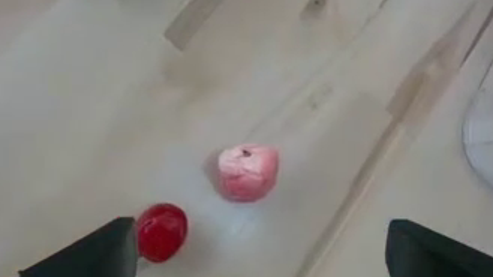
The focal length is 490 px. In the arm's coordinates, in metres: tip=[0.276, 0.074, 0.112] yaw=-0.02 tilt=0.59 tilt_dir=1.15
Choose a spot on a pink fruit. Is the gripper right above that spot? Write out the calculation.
Pink fruit: at (246, 172)
Where the gripper would land: (185, 242)
Offset right in the picture ≈ 0.024 m
Offset up in the picture ≈ 0.029 m
Picture right, in the arm's axes = (cos(yaw), sin(yaw)) = (cos(-0.02), sin(-0.02)) = (1.000, -0.020)
Picture up, in the arm's axes = (-sin(yaw), cos(yaw)) = (0.020, 1.000)
Move = offset right × picture right + offset up × picture up = 0.024 × (1.000, -0.020) + 0.029 × (0.020, 1.000) = (0.025, 0.029) m
Target = tip + move = (0.276, 0.074) + (0.025, 0.029) = (0.301, 0.103) m
Length of the move = √(0.025² + 0.029²) = 0.038 m
Lined up (within 0.02 m)? 0.038 ≥ 0.02, so no
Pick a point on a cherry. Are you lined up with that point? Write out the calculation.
Cherry: at (164, 232)
Where the gripper would land: (185, 242)
Offset right in the picture ≈ -0.009 m
Offset up in the picture ≈ 0.005 m
Picture right, in the arm's axes = (cos(yaw), sin(yaw)) = (cos(-0.02), sin(-0.02)) = (1.000, -0.020)
Picture up, in the arm's axes = (-sin(yaw), cos(yaw)) = (0.020, 1.000)
Move = offset right × picture right + offset up × picture up = -0.009 × (1.000, -0.020) + 0.005 × (0.020, 1.000) = (-0.009, 0.005) m
Target = tip + move = (0.276, 0.074) + (-0.009, 0.005) = (0.267, 0.079) m
Length of the move = √((-0.009)² + 0.005²) = 0.010 m
Lined up (within 0.02 m)? 0.010 < 0.02, so yes
